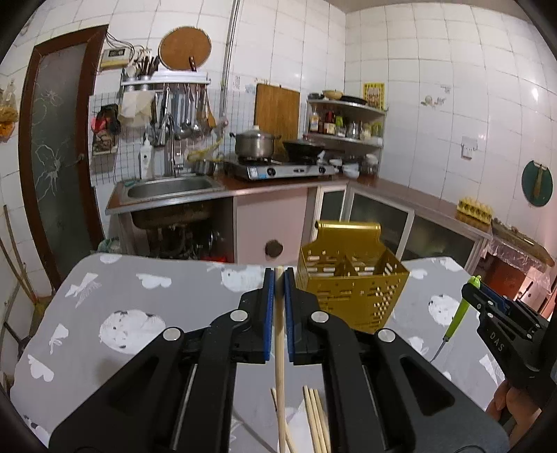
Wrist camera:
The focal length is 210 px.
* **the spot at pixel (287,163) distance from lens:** 1.35 metres
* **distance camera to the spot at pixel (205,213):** 1.07 metres
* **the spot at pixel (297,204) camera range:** 1.40 metres
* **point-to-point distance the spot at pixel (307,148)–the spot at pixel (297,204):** 0.40 metres
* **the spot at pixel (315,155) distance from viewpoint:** 1.48 metres
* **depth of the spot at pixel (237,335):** 0.07 metres
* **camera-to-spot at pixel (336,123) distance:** 1.79 metres
